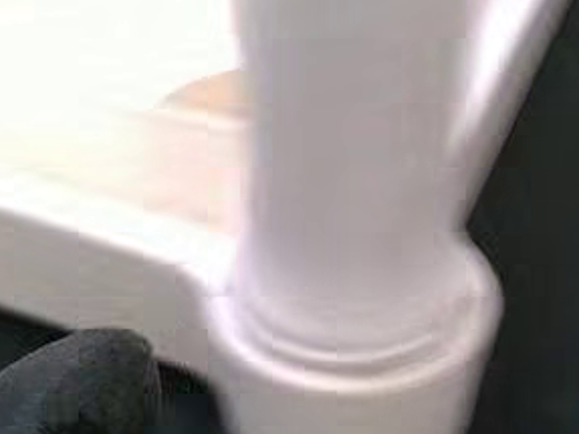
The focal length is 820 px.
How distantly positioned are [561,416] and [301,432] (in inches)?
2.52

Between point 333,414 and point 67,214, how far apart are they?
6.4 cm

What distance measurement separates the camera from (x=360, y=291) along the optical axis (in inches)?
5.42

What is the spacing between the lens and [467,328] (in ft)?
0.479

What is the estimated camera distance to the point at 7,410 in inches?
2.93

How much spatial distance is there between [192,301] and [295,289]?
0.82 inches

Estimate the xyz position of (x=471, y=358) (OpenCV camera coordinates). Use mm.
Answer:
(33, 26, 146)

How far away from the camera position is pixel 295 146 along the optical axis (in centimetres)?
12.5

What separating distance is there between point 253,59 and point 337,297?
0.140 feet

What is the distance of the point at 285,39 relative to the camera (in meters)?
0.115

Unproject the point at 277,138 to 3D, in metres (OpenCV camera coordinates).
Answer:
(-0.002, -0.012, 0.126)

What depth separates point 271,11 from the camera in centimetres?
11.4

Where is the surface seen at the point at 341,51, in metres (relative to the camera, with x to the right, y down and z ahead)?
(0.007, -0.023, 0.114)

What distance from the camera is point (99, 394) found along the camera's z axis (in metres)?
0.082

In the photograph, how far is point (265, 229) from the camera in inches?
5.45

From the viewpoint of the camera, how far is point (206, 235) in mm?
152
